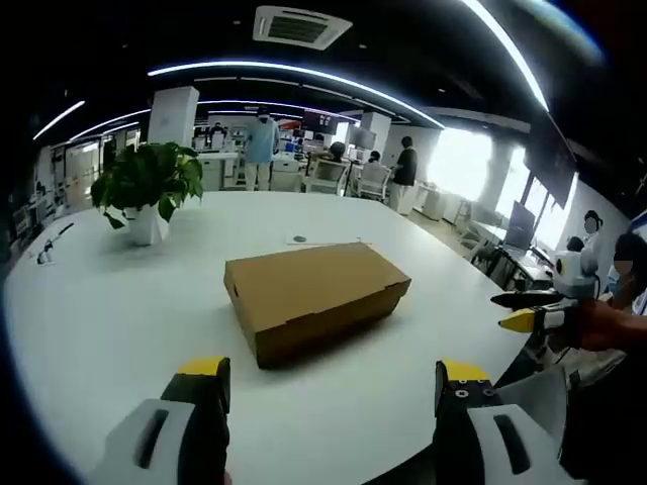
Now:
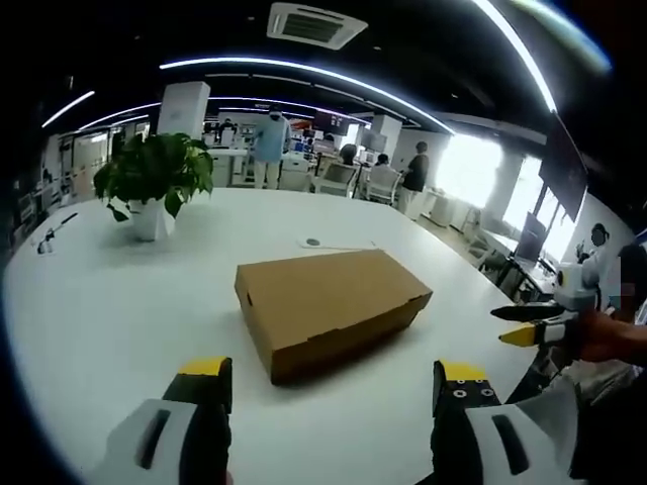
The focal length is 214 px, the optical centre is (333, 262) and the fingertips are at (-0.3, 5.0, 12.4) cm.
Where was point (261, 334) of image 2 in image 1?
[246, 321]
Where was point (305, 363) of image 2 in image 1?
[289, 346]
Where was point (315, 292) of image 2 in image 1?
[296, 282]
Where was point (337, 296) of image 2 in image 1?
[316, 284]
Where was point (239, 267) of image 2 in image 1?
[227, 263]
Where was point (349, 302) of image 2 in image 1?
[328, 290]
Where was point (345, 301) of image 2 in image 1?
[324, 289]
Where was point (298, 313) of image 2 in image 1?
[279, 300]
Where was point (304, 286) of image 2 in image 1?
[286, 277]
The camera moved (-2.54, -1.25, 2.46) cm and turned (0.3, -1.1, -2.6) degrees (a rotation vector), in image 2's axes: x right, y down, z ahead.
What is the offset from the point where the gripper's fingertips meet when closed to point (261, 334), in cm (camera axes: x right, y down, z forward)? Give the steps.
Same point in image 1: (246, 321)
Lens distortion: too large to triangulate
Estimated depth ≈ 22.7 cm
Right of the camera ≈ -8.4 cm
Down from the camera ≈ 8.3 cm
From the fingertips = (right, down, depth) − fingertips = (-8.4, 8.3, 22.7) − (-0.3, 5.0, 12.4) = (-8.1, 3.3, 10.3) cm
Would the fingertips close on that exact spot? no
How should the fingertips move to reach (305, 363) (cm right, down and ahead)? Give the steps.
Same point in image 1: (289, 346)
Lens distortion: too large to triangulate
Estimated depth ≈ 25.0 cm
Right of the camera ≈ -3.6 cm
Down from the camera ≈ 12.8 cm
From the fingertips = (right, down, depth) − fingertips = (-3.6, 12.8, 25.0) − (-0.3, 5.0, 12.4) = (-3.3, 7.8, 12.6) cm
Would the fingertips close on that exact spot? no
